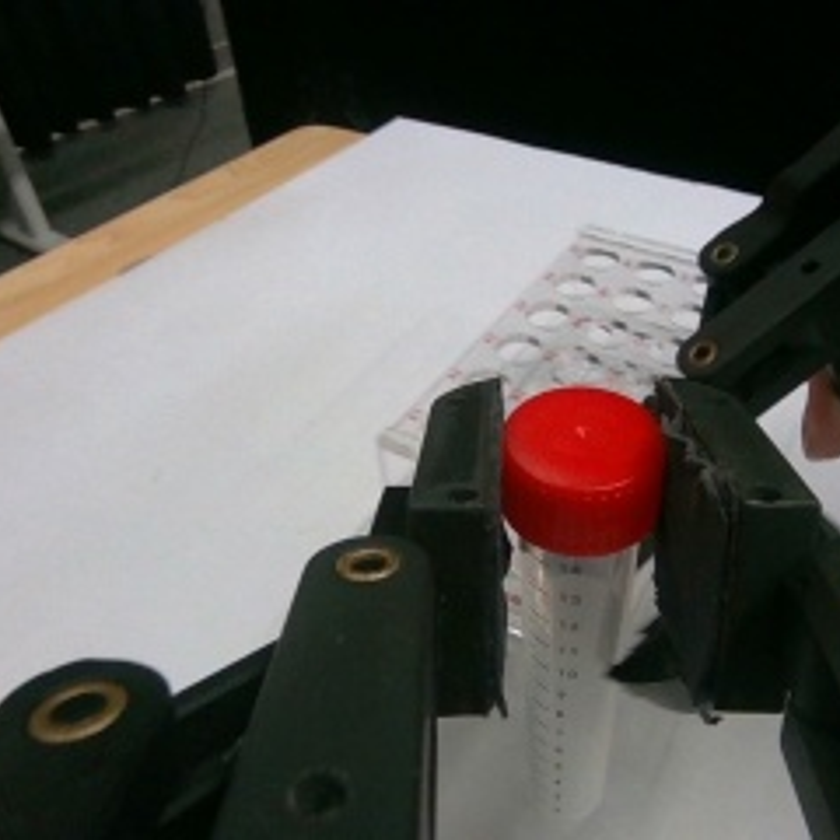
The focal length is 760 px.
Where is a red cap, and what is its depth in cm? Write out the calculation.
Pixel: (582, 439)
Edge pixels: (584, 390), (584, 554)
Size in pixels = 554 - 390 = 164 px
Physical size ~ 2.1 cm
Depth = focal length * physical size / size in pixels = 760 * 2.1 / 164 = 9.7 cm
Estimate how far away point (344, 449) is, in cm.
33.4
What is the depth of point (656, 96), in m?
0.93
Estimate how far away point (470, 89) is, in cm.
114.8
